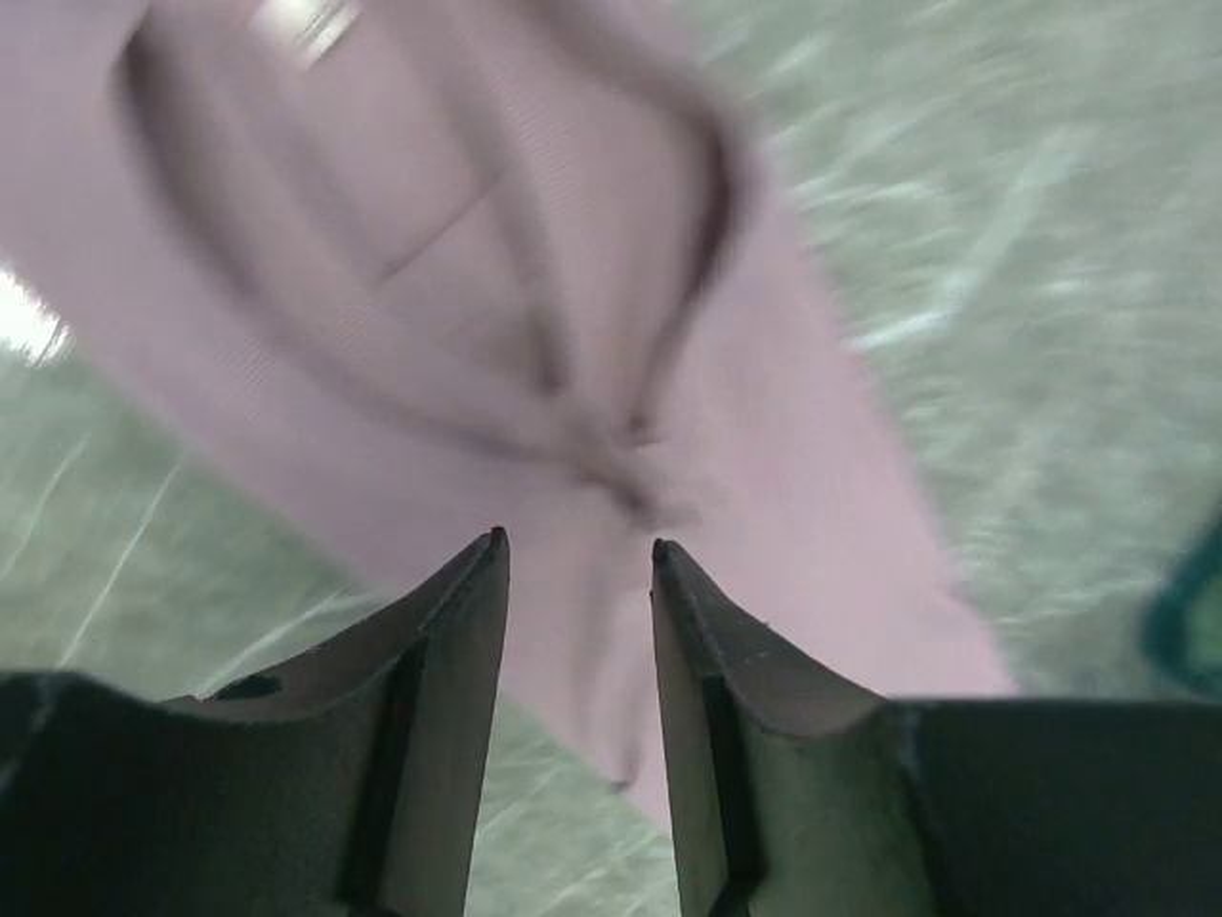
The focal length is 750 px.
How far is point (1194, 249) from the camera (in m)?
0.36
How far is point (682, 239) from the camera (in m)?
0.24
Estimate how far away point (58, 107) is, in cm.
16.2
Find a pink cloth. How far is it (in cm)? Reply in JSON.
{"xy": [447, 281], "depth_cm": 21.4}
